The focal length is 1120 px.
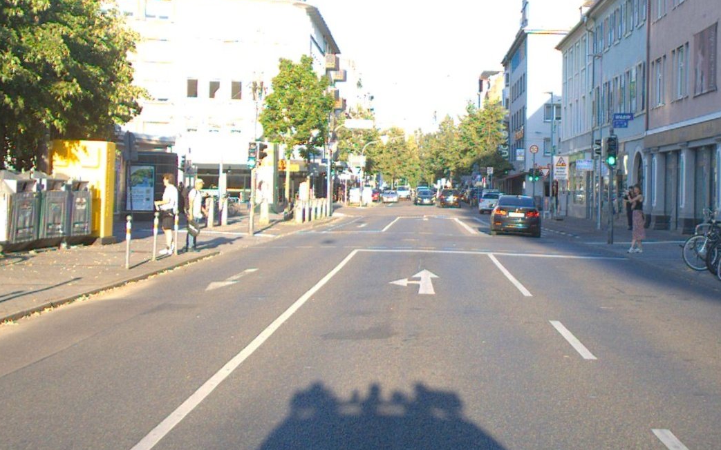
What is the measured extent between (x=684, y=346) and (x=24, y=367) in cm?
608

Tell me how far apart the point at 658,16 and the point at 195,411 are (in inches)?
1616

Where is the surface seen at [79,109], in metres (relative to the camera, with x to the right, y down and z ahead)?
(-7.01, -2.78, 28.49)

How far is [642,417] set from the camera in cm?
733

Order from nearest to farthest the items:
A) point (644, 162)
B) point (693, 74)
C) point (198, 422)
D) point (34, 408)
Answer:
1. point (198, 422)
2. point (34, 408)
3. point (693, 74)
4. point (644, 162)

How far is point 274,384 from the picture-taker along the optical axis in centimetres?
864

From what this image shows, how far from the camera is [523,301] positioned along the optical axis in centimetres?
1471

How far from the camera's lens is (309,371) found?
9.28 metres

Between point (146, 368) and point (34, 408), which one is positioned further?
point (146, 368)

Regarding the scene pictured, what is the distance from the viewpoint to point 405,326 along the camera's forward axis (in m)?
12.1

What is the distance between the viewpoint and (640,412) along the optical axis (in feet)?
25.0

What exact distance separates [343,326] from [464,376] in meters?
3.47

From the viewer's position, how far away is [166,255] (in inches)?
950

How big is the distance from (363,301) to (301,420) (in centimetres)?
733

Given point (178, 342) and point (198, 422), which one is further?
point (178, 342)

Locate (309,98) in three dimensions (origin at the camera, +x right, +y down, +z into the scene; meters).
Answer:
(-2.40, -5.69, 52.64)

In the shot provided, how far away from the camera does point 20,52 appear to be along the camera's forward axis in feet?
80.0

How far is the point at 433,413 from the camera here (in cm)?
736

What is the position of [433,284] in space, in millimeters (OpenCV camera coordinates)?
(1129, 872, 17110)

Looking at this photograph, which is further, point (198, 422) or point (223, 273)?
point (223, 273)

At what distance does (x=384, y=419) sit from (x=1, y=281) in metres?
11.9

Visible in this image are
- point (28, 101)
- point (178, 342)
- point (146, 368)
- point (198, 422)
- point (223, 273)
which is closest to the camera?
point (198, 422)

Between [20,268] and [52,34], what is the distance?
6728 mm
